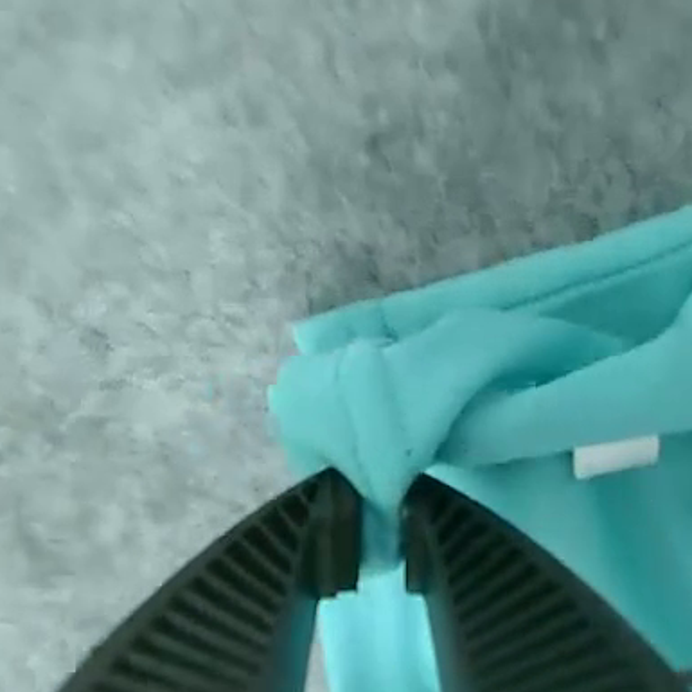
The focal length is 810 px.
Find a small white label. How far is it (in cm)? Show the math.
Position in the image: (617, 457)
Edge pixels: (572, 465), (659, 450)
Span in the image = sqrt((659 - 572)^2 + (465 - 450)^2) = 88 px
Physical span ≈ 1.6 cm
Depth = focal length * physical span / span in the image = 810 * 1.6 / 88 = 14.7 cm
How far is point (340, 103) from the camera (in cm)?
16.1
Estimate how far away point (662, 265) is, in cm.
14.6
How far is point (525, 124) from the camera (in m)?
0.16
